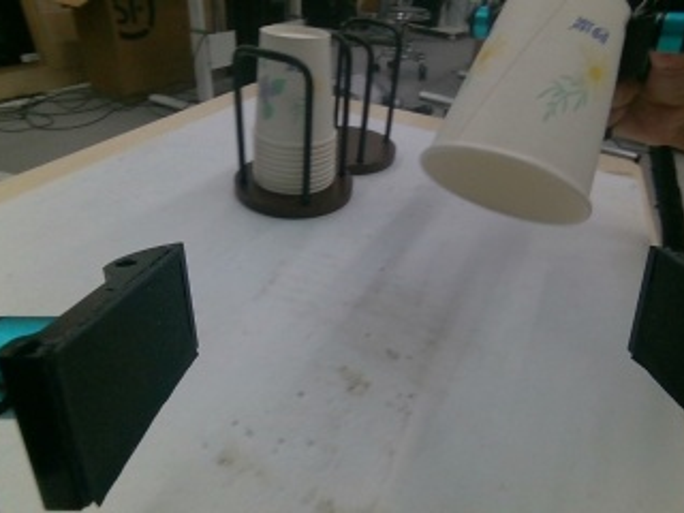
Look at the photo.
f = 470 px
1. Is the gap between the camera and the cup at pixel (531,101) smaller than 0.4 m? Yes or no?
yes
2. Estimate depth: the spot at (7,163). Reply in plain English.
The spot at (7,163) appears at a camera distance of 1.754 m.
